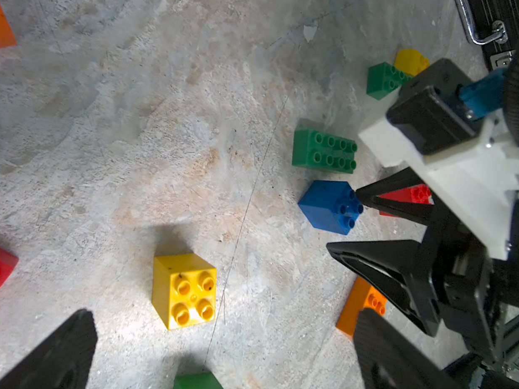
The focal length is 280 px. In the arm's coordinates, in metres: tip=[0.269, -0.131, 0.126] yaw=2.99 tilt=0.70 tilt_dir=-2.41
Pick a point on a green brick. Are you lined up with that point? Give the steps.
Green brick: at (322, 151)
Spot straight below the gripper: (145, 244)
Offset right in the image ~ 0.158 m
Offset up in the image ~ 0.066 m
Image right, in the arm's axes = (cos(yaw), sin(yaw)) = (cos(2.99), sin(2.99)) = (-0.989, 0.151)
Image up, in the arm's axes = (-sin(yaw), cos(yaw)) = (-0.151, -0.989)
Move = offset right * image right + offset up * image up = 0.158 * (-0.989, 0.151) + 0.066 * (-0.151, -0.989) = (-0.166, -0.041) m
Goal = tip + move = (0.269, -0.131) + (-0.166, -0.041) = (0.103, -0.172) m
Length of the move = sqrt((-0.166)**2 + (-0.041)**2) = 0.171 m
Lined up (within 0.02 m)? 0.171 >= 0.02, so no
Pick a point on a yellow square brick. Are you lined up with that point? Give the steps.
Yellow square brick: at (183, 292)
Spot straight below the gripper: (145, 244)
Offset right in the image ~ 0.014 m
Offset up in the image ~ -0.021 m
Image right, in the arm's axes = (cos(yaw), sin(yaw)) = (cos(2.99), sin(2.99)) = (-0.989, 0.151)
Image up, in the arm's axes = (-sin(yaw), cos(yaw)) = (-0.151, -0.989)
Move = offset right * image right + offset up * image up = 0.014 * (-0.989, 0.151) + (-0.021) * (-0.151, -0.989) = (-0.011, 0.023) m
Goal = tip + move = (0.269, -0.131) + (-0.011, 0.023) = (0.258, -0.108) m
Length of the move = sqrt((-0.011)**2 + 0.023**2) = 0.025 m
Lined up (within 0.02 m)? 0.025 >= 0.02, so no
